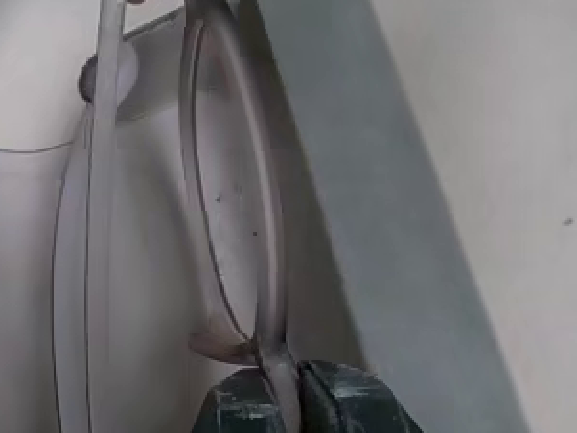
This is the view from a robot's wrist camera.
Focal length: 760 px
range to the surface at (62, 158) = 16 centimeters.
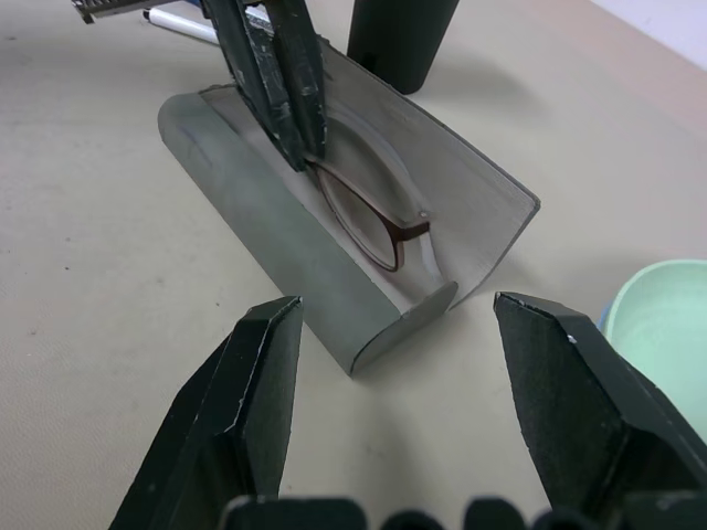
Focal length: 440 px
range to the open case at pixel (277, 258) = 17 centimeters.
